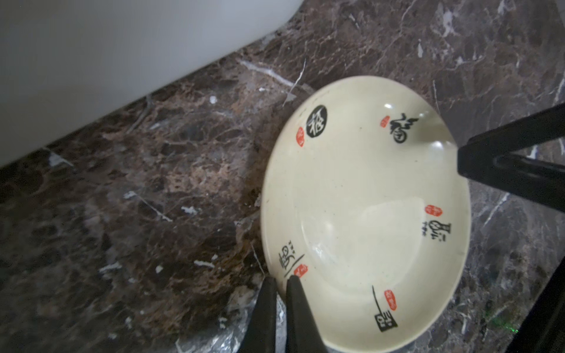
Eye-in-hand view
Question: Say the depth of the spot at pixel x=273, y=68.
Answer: About 12.1 cm.

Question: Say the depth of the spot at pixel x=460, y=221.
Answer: About 13.9 cm.

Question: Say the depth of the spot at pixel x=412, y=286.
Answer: About 13.2 cm.

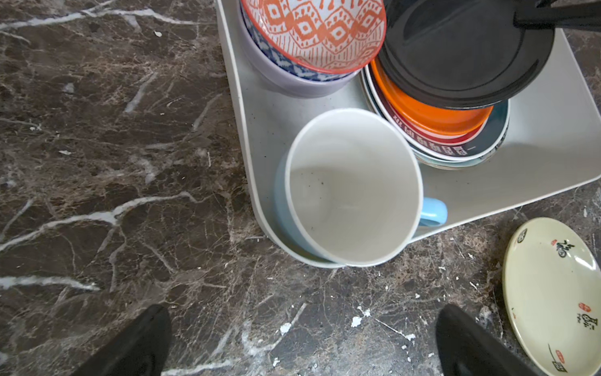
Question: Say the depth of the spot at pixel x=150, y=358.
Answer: About 8.7 cm.

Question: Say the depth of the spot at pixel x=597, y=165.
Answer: About 26.3 cm.

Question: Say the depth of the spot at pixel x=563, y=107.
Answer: About 29.3 cm.

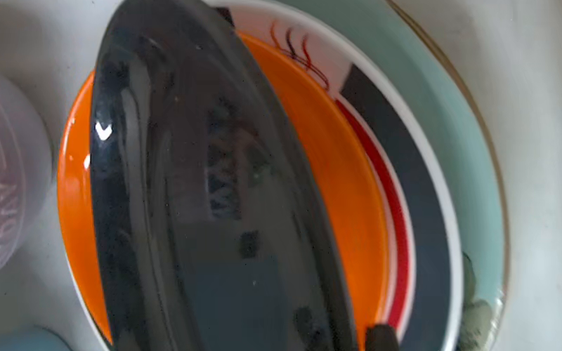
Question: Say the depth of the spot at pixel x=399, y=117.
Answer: About 15.2 cm.

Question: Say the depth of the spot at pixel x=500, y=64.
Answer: About 16.3 cm.

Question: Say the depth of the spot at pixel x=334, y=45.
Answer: About 15.4 cm.

